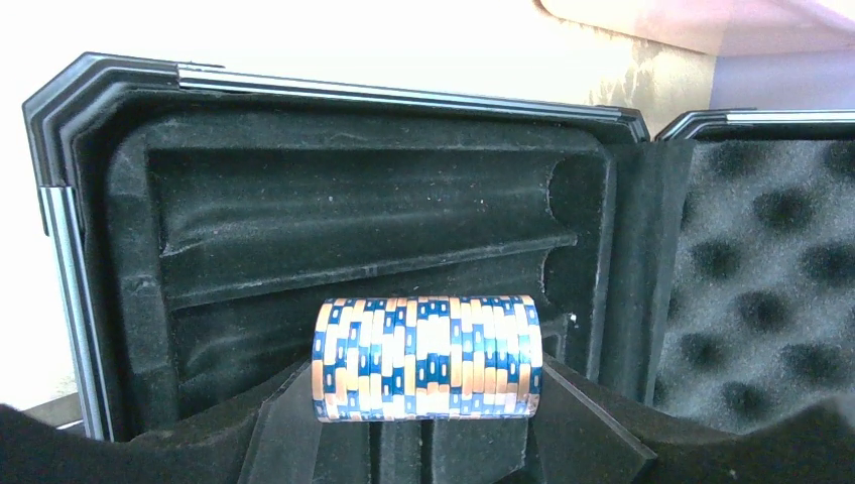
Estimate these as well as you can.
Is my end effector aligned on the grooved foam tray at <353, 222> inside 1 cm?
No.

